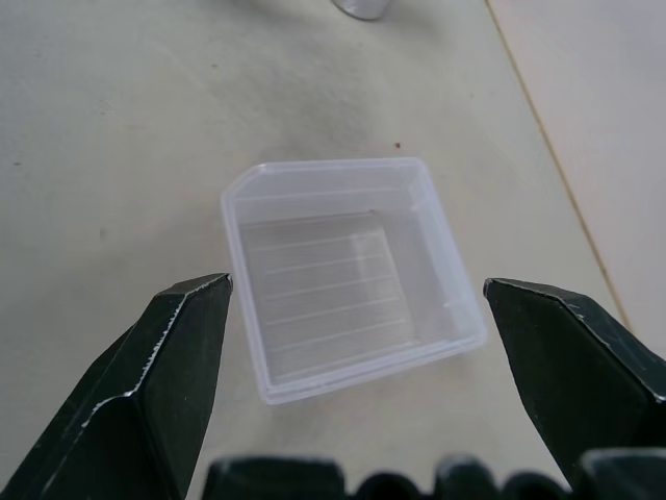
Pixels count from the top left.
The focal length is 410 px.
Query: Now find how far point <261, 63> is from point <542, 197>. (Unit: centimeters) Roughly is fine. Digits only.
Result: 24
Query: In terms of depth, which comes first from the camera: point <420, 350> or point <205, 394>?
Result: point <205, 394>
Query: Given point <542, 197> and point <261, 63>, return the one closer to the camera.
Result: point <261, 63>
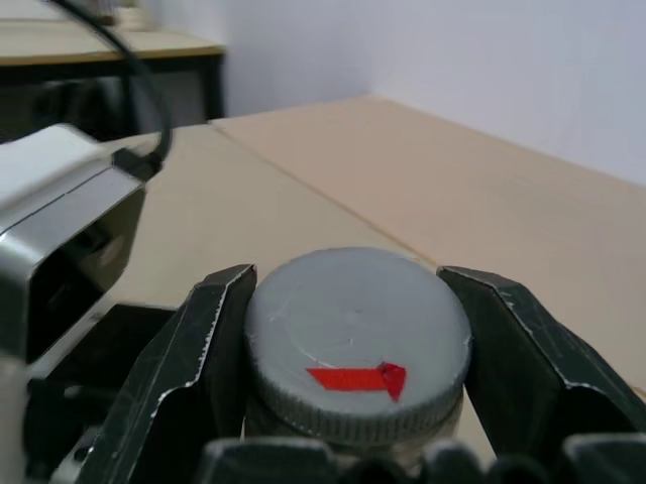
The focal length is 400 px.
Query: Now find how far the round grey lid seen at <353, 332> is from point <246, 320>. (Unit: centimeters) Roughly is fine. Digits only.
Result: 2
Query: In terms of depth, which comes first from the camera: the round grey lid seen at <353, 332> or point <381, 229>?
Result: round grey lid seen at <353, 332>
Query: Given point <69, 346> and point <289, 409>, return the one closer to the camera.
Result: point <289, 409>
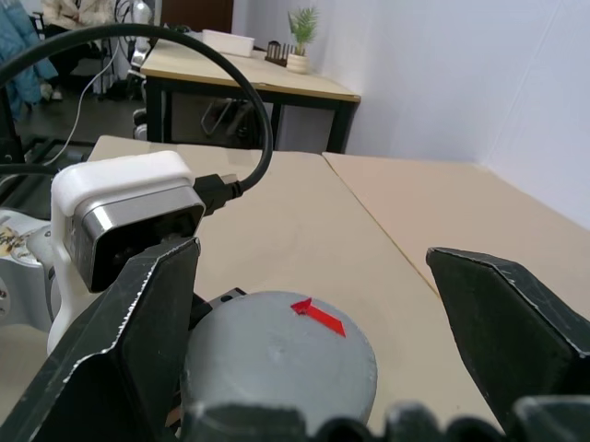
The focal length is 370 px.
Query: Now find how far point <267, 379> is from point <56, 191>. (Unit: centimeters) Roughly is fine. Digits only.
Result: 9
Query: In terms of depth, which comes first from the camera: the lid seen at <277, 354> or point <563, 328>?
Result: point <563, 328>
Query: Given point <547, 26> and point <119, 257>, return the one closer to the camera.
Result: point <119, 257>
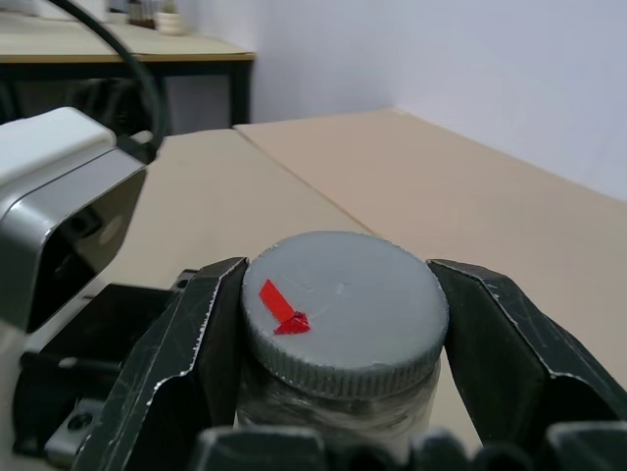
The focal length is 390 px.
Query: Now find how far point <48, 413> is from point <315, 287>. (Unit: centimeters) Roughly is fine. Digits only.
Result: 9
